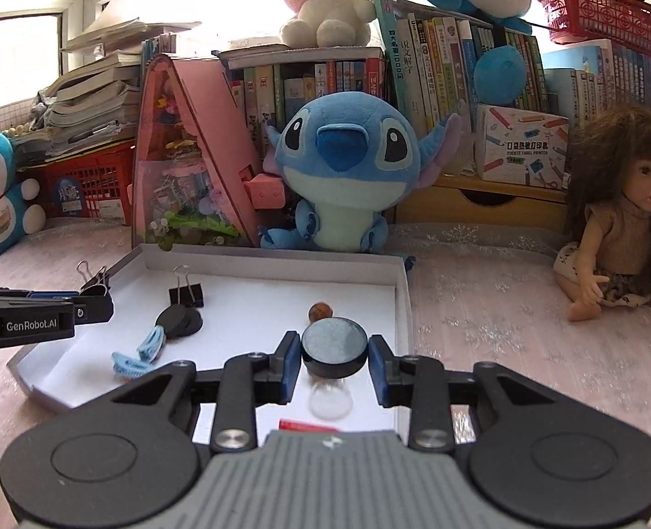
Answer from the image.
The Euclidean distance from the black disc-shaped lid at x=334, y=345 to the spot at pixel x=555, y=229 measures 16 in.
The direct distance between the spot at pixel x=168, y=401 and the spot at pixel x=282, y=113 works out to 18 in.
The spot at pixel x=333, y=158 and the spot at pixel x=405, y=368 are 9 in apart.
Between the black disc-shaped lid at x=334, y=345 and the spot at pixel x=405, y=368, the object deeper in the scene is the black disc-shaped lid at x=334, y=345.
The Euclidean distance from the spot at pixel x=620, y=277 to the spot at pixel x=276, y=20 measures 25 in.
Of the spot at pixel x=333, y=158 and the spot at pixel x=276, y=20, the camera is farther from the spot at pixel x=276, y=20.
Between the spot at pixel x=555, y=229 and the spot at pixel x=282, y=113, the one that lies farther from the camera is the spot at pixel x=282, y=113.
